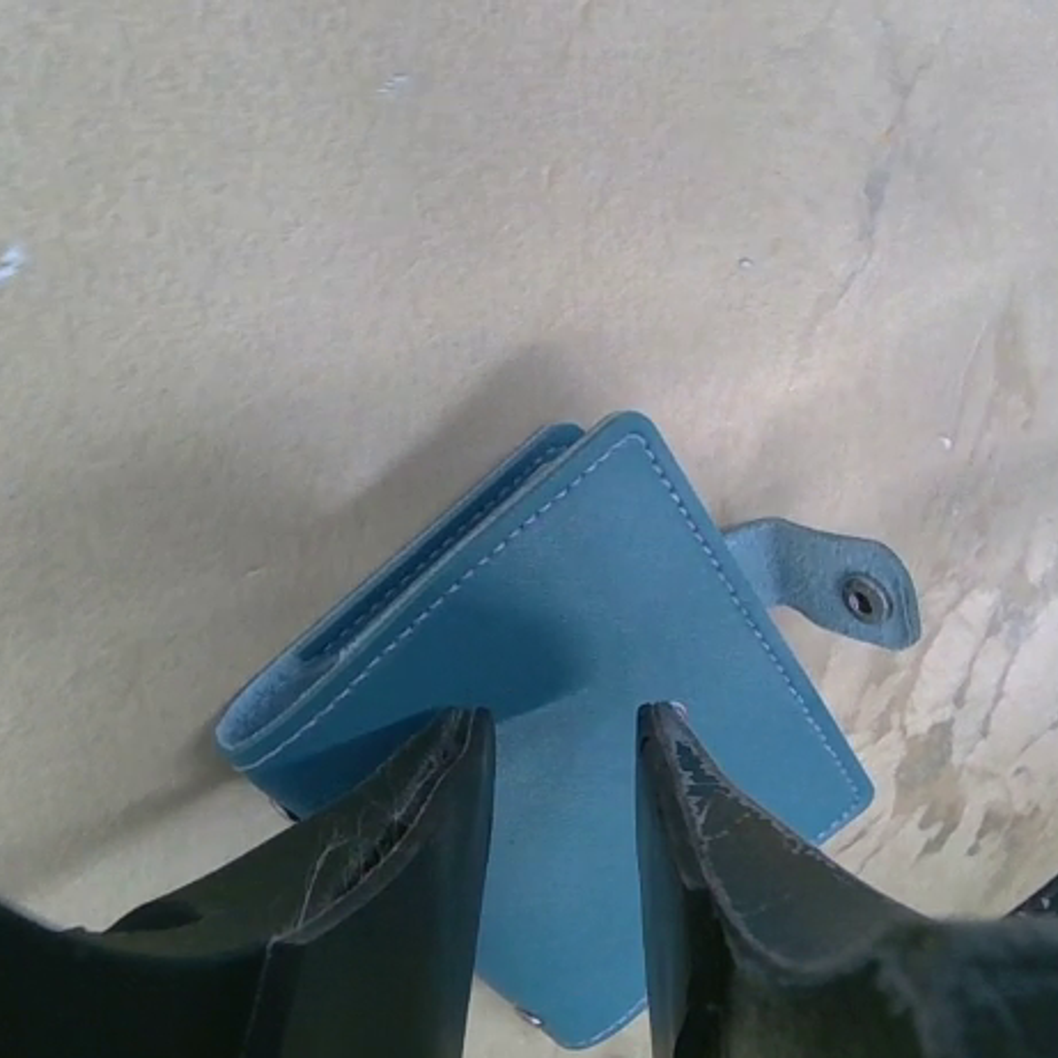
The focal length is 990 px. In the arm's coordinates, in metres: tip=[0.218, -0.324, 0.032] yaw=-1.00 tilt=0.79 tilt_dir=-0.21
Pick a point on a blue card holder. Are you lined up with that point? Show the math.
Blue card holder: at (572, 602)
Spot straight below the gripper: (538, 712)
Gap right in the image: about 0.005 m
Gap up in the image: about 0.017 m
Image right, in the arm's axes = (cos(yaw), sin(yaw)) = (cos(-1.00), sin(-1.00)) = (0.540, -0.841)
Image up, in the arm's axes = (-sin(yaw), cos(yaw)) = (0.841, 0.540)
Move = gap right * image right + gap up * image up = 0.005 * (0.540, -0.841) + 0.017 * (0.841, 0.540) = (0.017, 0.005) m
Target = tip + move = (0.218, -0.324) + (0.017, 0.005) = (0.235, -0.319) m
Length of the move = sqrt(0.017^2 + 0.005^2) = 0.018 m
Lined up (within 0.02 m)? 0.018 < 0.02, so yes
